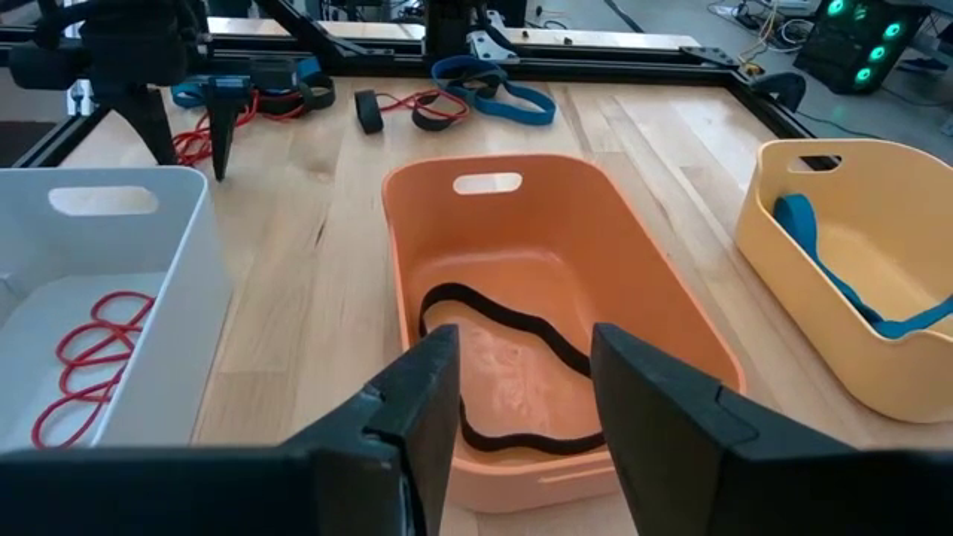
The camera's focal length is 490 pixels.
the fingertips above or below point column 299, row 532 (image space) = above
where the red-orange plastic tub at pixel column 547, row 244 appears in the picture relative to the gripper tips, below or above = above
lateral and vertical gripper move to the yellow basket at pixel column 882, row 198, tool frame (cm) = right by 31.3, down by 2.8
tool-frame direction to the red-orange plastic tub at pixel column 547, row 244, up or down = down
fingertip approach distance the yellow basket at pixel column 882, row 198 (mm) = 282
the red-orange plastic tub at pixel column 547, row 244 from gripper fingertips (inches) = 10.0
